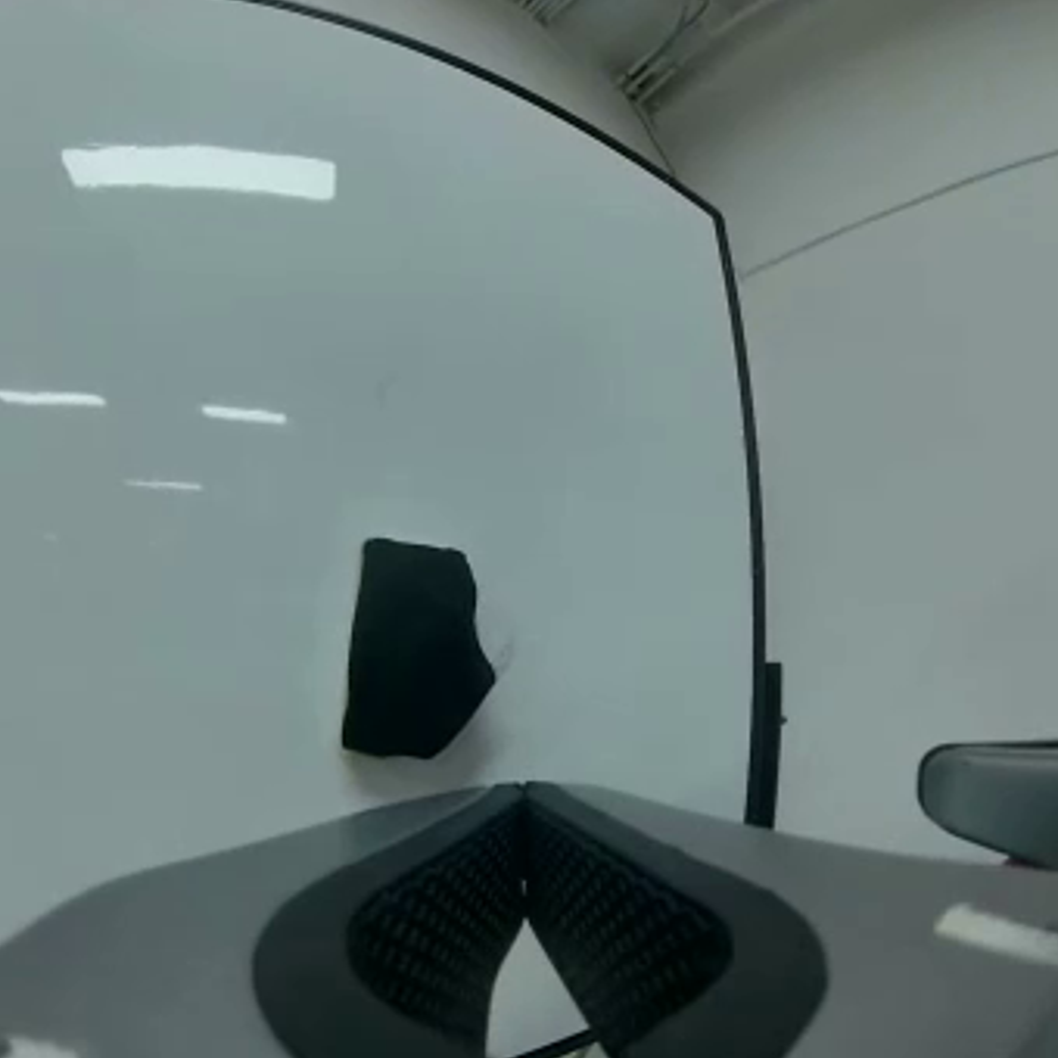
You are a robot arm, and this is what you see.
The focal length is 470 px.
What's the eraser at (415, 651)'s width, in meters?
0.071 m
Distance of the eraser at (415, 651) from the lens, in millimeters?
227 mm
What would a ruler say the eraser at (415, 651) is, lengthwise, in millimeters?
105 mm
